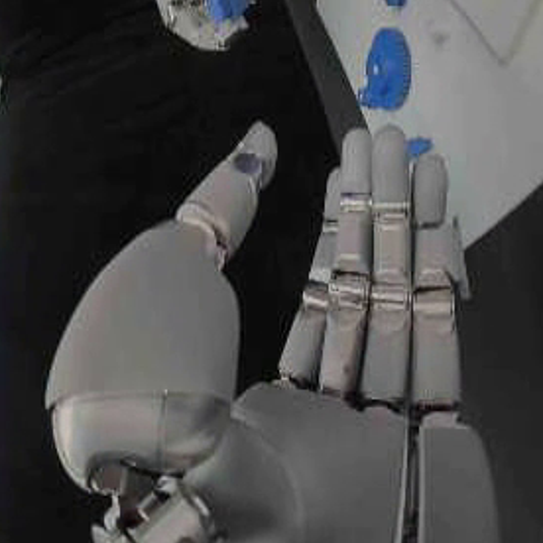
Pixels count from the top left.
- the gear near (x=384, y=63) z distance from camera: 18.8 cm
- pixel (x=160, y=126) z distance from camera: 78.5 cm
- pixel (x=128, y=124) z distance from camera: 79.3 cm
